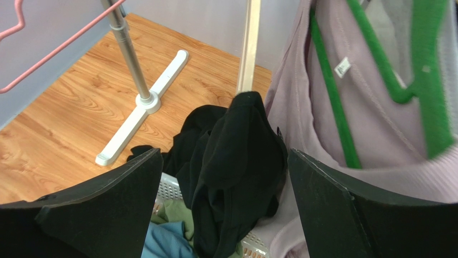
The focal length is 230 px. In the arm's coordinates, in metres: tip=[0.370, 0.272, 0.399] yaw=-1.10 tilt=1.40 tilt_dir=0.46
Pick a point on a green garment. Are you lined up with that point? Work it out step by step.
Green garment: at (174, 212)
Spot straight below the gripper: (224, 169)
Gap right in the picture ≈ -0.088 m
Gap up in the picture ≈ 0.014 m (measured parallel to the ground, though from here the point appears below the landing spot)
Picture right, in the arm's axes = (cos(yaw), sin(yaw)) = (cos(-1.10), sin(-1.10)) = (0.454, -0.891)
Picture up, in the arm's axes = (-sin(yaw), cos(yaw)) = (0.891, 0.454)
Move = gap right × picture right + gap up × picture up = -0.088 × (0.454, -0.891) + 0.014 × (0.891, 0.454) = (-0.027, 0.085) m
New position = tip + move = (0.370, 0.272) + (-0.027, 0.085) = (0.343, 0.357) m
Length of the move = √((-0.027)² + 0.085²) = 0.089 m
Lined up (within 0.02 m)? 0.089 ≥ 0.02, so no
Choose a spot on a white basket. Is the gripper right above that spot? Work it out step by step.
White basket: at (169, 192)
Spot straight below the gripper: (224, 169)
Gap right in the picture ≈ -0.100 m
Gap up in the picture ≈ 0.049 m (measured parallel to the ground, though from here the point appears below the landing spot)
Picture right, in the arm's axes = (cos(yaw), sin(yaw)) = (cos(-1.10), sin(-1.10)) = (0.454, -0.891)
Picture up, in the arm's axes = (-sin(yaw), cos(yaw)) = (0.891, 0.454)
Move = gap right × picture right + gap up × picture up = -0.100 × (0.454, -0.891) + 0.049 × (0.891, 0.454) = (-0.002, 0.111) m
New position = tip + move = (0.370, 0.272) + (-0.002, 0.111) = (0.368, 0.383) m
Length of the move = √((-0.002)² + 0.111²) = 0.111 m
Lined up (within 0.02 m)? 0.111 ≥ 0.02, so no
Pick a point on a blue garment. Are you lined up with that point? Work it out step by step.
Blue garment: at (166, 242)
Spot straight below the gripper: (224, 169)
Gap right in the picture ≈ -0.088 m
Gap up in the picture ≈ -0.037 m
Picture right, in the arm's axes = (cos(yaw), sin(yaw)) = (cos(-1.10), sin(-1.10)) = (0.454, -0.891)
Picture up, in the arm's axes = (-sin(yaw), cos(yaw)) = (0.891, 0.454)
Move = gap right × picture right + gap up × picture up = -0.088 × (0.454, -0.891) + (-0.037) × (0.891, 0.454) = (-0.073, 0.062) m
New position = tip + move = (0.370, 0.272) + (-0.073, 0.062) = (0.297, 0.334) m
Length of the move = √((-0.073)² + 0.062²) = 0.096 m
Lined up (within 0.02 m)? 0.096 ≥ 0.02, so no
